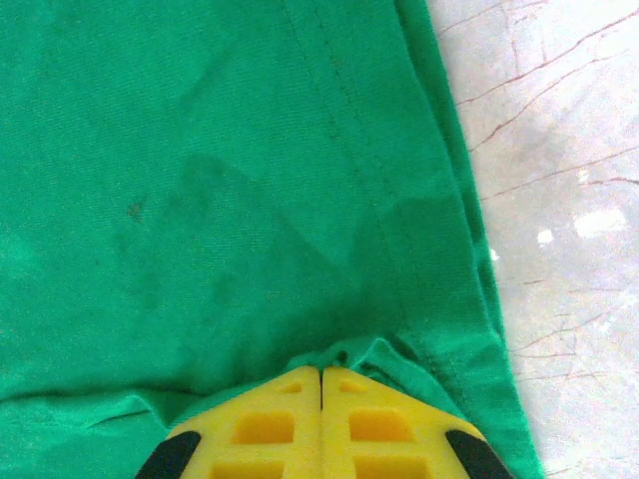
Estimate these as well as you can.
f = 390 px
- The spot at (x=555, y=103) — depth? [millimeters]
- 73 mm.
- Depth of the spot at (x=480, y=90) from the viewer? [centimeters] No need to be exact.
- 8 cm.
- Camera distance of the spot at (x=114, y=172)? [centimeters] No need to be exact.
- 11 cm.
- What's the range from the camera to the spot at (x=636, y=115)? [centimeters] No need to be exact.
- 7 cm.
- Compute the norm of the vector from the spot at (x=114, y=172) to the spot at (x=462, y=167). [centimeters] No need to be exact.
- 9 cm.
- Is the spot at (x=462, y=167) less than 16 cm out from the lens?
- Yes.
